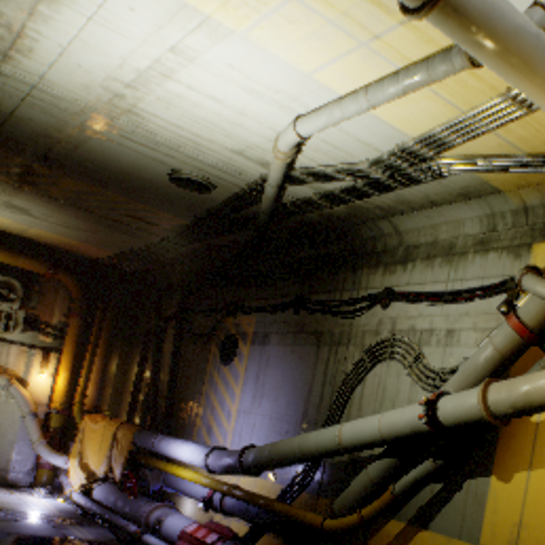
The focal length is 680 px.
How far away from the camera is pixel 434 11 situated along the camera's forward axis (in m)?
5.76

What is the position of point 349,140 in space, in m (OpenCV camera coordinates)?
(1.13, -1.73, 9.79)

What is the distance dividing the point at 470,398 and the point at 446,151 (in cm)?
335

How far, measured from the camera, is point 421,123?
8.77 m

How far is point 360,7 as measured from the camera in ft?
22.9

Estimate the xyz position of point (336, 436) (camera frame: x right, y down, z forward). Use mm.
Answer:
(1021, 2599, 10382)

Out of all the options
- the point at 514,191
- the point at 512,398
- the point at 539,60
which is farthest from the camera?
the point at 514,191

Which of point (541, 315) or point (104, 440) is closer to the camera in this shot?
point (541, 315)

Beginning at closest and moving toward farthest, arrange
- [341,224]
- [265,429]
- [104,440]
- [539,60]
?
[539,60], [341,224], [265,429], [104,440]

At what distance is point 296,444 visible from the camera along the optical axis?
1128 centimetres

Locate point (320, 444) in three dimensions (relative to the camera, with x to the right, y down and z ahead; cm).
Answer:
(78, 282, 1073)

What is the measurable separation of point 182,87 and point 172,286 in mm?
12461

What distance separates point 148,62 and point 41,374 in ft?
47.4

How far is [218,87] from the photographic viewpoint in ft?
30.7

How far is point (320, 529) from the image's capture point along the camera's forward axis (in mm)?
10228

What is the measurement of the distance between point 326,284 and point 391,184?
403 centimetres

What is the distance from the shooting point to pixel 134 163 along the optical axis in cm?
1303

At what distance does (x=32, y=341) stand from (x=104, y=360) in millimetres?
2085

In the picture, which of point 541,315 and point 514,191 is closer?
point 541,315

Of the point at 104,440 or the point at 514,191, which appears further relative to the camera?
the point at 104,440

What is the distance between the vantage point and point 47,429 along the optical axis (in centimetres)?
2120

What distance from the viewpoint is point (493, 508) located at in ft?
28.8

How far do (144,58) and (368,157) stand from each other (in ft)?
10.3
